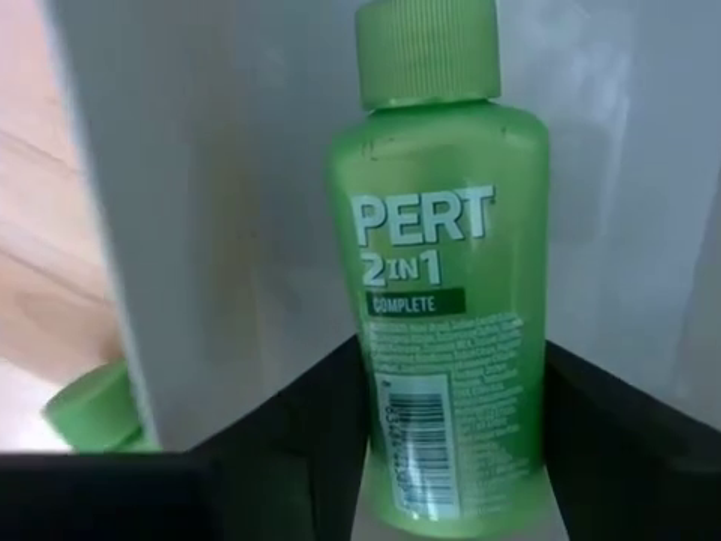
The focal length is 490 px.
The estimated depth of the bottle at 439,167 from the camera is 73 millimetres.
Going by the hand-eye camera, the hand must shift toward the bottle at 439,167 up.
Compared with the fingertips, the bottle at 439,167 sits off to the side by 5 millimetres to the left.
